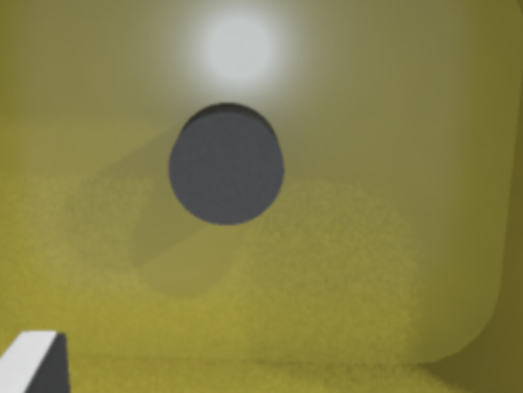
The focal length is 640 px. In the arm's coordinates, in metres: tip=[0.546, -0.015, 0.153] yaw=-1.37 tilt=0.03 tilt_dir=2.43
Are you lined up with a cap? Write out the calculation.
Cap: at (226, 164)
Spot straight below the gripper: (266, 188)
Offset right in the image ≈ -0.014 m
Offset up in the image ≈ 0.009 m
Image right, in the arm's axes = (cos(yaw), sin(yaw)) = (cos(-1.37), sin(-1.37)) = (0.199, -0.980)
Image up, in the arm's axes = (-sin(yaw), cos(yaw)) = (0.980, 0.199)
Move = offset right · image right + offset up · image up = -0.014 · (0.199, -0.980) + 0.009 · (0.980, 0.199) = (0.006, 0.016) m
Goal = tip + move = (0.546, -0.015) + (0.006, 0.016) = (0.552, 0.001) m
Length of the move = √(0.006² + 0.016²) = 0.017 m
Lined up (within 0.02 m)? 0.017 < 0.02, so yes
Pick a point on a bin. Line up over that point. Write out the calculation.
Bin: at (373, 228)
Spot straight below the gripper: (266, 188)
Offset right in the image ≈ 0.043 m
Offset up in the image ≈ -0.025 m
Image right, in the arm's axes = (cos(yaw), sin(yaw)) = (cos(-1.37), sin(-1.37)) = (0.199, -0.980)
Image up, in the arm's axes = (-sin(yaw), cos(yaw)) = (0.980, 0.199)
Move = offset right · image right + offset up · image up = 0.043 · (0.199, -0.980) + (-0.025) · (0.980, 0.199) = (-0.016, -0.047) m
Goal = tip + move = (0.546, -0.015) + (-0.016, -0.047) = (0.530, -0.062) m
Length of the move = √((-0.016)² + (-0.047)²) = 0.050 m
Lined up to begin with (within 0.02 m)? 0.050 ≥ 0.02, so no
